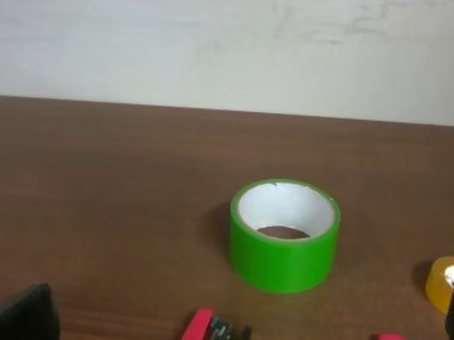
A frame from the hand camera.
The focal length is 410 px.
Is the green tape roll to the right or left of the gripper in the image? Right.
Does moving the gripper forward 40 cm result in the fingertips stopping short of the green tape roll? No.
